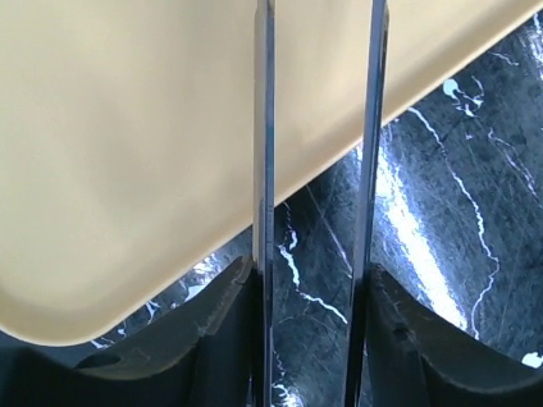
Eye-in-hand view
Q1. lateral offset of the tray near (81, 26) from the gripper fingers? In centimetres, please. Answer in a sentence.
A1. The lateral offset of the tray from the gripper fingertips is 8.6 cm left.

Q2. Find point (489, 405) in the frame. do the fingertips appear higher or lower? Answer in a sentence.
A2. In the frame, the fingertips appear higher than point (489, 405).

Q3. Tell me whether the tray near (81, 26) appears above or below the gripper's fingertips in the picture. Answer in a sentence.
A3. The tray near (81, 26) appears above the gripper's fingertips in the picture.

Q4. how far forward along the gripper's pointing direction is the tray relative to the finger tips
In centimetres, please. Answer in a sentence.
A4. For the fingertips to be even with the tray, the arm must advance 8.6 cm.

